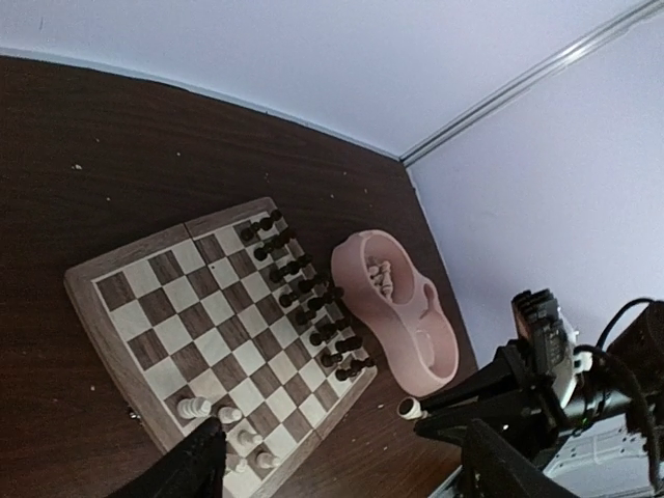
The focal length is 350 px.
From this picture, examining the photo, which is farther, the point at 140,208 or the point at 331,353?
the point at 331,353

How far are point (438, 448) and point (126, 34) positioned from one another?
2.677ft

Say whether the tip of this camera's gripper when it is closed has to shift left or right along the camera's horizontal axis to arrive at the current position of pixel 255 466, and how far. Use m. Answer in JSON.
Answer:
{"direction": "left", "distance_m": 0.086}

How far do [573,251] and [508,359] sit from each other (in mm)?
578

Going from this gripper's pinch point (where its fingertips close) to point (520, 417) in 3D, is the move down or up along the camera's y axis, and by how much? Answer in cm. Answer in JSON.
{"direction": "down", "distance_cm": 5.3}

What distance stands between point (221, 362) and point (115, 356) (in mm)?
106

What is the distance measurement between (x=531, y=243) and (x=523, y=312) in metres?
0.633

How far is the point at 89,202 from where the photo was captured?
30.4 cm

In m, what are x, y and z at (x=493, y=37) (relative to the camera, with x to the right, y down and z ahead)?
(0.310, -0.453, 0.572)

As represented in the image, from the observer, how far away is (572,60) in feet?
2.064

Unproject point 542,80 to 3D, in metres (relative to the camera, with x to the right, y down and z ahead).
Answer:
(0.497, -0.443, 0.692)

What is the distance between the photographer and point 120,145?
0.354 metres

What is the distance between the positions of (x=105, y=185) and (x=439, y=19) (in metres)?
0.588

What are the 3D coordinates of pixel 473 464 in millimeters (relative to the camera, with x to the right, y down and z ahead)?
(37, 57, 81)

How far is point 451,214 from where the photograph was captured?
87.2 cm

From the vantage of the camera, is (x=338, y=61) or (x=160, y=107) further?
(x=338, y=61)

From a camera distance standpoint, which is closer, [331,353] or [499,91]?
[331,353]

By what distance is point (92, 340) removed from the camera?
0.808 ft

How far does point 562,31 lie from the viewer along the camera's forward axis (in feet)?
1.876

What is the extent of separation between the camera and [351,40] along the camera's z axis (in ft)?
1.697

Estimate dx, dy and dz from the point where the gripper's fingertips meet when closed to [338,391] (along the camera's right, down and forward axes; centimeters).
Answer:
(-0.5, 10.9, 31.6)

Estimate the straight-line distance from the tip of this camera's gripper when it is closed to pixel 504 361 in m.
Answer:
0.195

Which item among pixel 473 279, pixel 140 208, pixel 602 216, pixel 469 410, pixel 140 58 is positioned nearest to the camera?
pixel 469 410

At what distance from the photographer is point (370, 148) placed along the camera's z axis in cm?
80.4

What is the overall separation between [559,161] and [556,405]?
0.679 metres

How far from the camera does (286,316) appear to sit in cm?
40.4

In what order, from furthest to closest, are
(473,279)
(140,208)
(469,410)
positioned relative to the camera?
1. (473,279)
2. (140,208)
3. (469,410)
